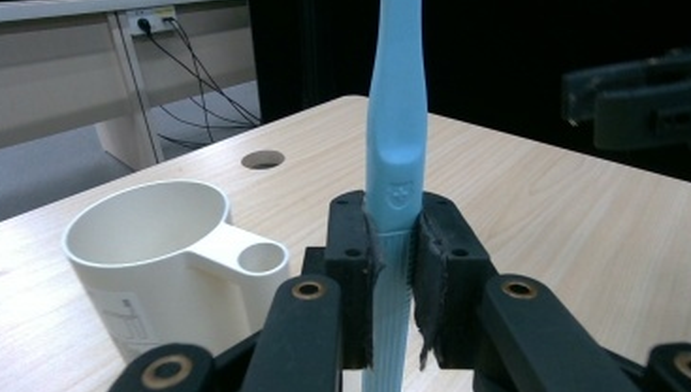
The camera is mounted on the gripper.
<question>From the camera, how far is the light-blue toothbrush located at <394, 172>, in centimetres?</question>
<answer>7.4 cm.</answer>
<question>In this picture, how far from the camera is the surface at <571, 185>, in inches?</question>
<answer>Estimated at 16.0 in.</answer>
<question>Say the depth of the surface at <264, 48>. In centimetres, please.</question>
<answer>That's 139.1 cm.</answer>
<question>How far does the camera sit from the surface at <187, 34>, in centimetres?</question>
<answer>Approximately 154.8 cm.</answer>
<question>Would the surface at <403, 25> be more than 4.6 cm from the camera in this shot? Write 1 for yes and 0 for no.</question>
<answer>1</answer>
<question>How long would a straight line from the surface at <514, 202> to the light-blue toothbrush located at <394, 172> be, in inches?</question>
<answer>roughly 13.6 in</answer>
